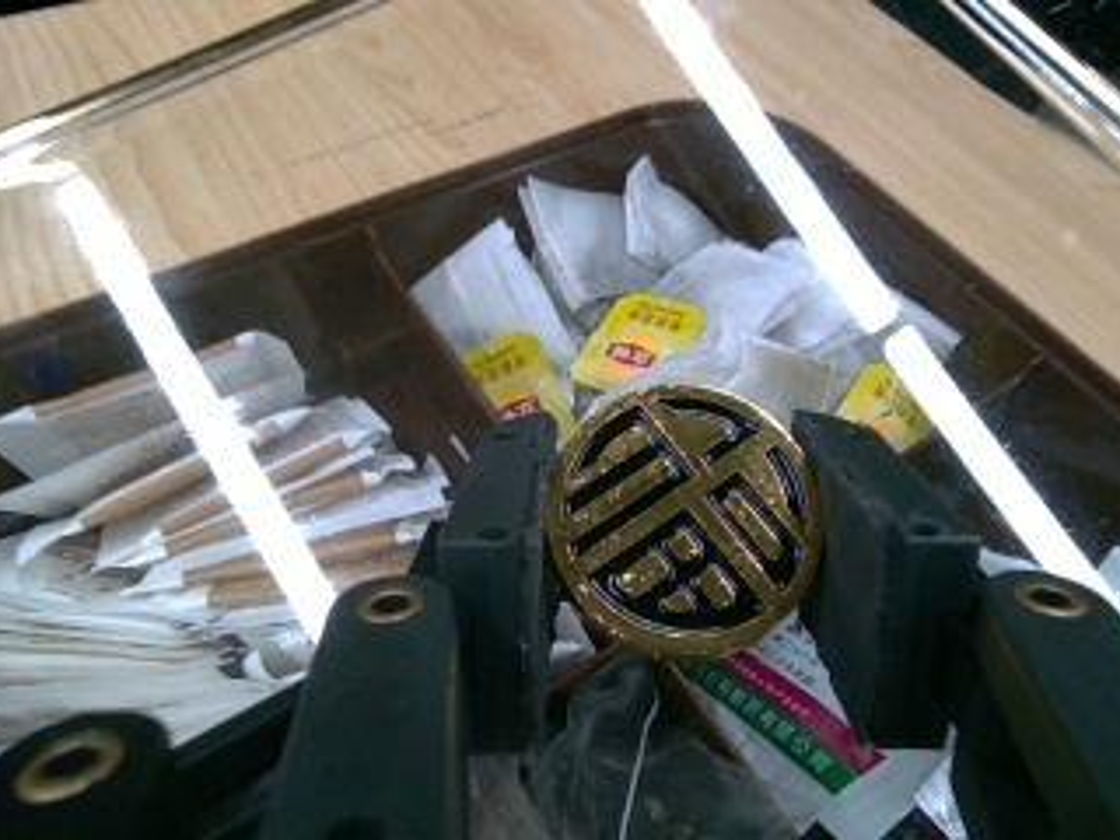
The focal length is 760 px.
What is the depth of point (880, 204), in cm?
21.2
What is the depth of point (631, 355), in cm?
19.5
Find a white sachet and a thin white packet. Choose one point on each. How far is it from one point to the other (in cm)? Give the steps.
White sachet: pixel (575, 218), depth ≈ 21.9 cm
Thin white packet: pixel (666, 225), depth ≈ 22.9 cm
Offset across the image ≈ 2.7 cm
Depth offset = 22.9 - 21.9 = 1.0 cm
Straight-line distance = √(offset across the image² + depth offset²) = √(2.7² + 1.0²) = 2.9 cm
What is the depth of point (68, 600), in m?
0.15
